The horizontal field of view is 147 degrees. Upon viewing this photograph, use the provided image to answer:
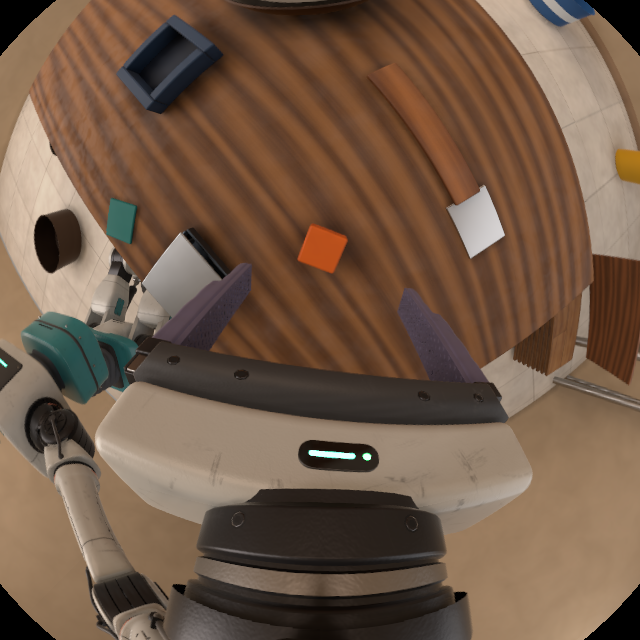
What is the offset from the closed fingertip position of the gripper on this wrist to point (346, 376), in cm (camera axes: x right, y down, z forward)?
(0.2, 4.5, -12.8)

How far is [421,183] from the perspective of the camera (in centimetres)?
28.6

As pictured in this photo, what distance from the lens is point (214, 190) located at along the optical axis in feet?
0.98

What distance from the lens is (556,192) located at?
255 millimetres

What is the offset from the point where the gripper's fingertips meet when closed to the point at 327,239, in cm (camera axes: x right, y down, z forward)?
(0.3, -7.2, 9.0)

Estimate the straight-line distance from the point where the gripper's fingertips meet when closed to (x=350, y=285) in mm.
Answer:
164

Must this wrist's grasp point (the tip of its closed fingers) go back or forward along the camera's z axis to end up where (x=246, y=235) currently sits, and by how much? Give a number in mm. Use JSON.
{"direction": "forward", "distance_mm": 125}

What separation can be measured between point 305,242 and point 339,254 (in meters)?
0.04

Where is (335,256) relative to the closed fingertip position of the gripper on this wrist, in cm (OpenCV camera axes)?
(1.3, -5.3, 10.0)

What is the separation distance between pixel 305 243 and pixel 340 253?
0.149 feet

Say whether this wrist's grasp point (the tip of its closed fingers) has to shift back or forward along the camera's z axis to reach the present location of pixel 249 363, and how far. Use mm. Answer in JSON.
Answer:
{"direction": "back", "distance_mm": 129}

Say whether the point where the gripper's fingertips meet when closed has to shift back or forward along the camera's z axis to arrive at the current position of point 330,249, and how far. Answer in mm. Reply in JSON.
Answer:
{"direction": "forward", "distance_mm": 96}

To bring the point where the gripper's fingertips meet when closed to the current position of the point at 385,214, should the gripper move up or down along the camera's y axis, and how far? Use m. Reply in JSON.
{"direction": "up", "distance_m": 0.117}

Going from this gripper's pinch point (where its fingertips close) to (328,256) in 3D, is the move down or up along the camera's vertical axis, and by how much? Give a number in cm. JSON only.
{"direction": "up", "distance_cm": 5.3}

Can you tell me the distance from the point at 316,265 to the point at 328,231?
0.152 ft

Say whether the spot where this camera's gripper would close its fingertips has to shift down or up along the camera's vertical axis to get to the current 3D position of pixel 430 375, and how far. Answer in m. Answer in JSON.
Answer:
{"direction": "down", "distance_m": 0.060}

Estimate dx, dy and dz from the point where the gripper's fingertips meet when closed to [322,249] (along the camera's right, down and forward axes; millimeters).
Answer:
(-3, -61, 96)

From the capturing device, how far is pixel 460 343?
131 mm

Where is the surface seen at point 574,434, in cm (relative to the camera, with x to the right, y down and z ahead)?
(212.2, 95.5, 113.7)

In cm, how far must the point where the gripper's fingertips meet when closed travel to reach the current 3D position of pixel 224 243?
21.4
